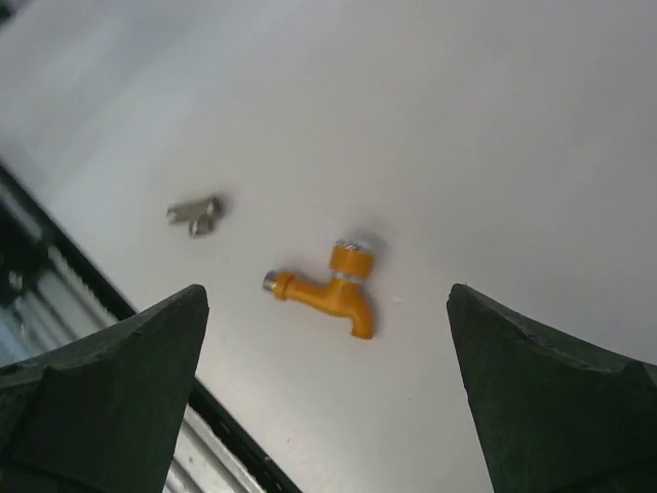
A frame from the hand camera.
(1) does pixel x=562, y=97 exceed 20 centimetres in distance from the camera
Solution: yes
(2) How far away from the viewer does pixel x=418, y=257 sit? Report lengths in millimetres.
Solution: 368 millimetres
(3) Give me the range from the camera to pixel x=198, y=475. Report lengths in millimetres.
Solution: 355 millimetres
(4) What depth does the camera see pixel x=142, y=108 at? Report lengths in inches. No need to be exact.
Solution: 18 inches
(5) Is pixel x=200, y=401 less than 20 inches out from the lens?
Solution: yes
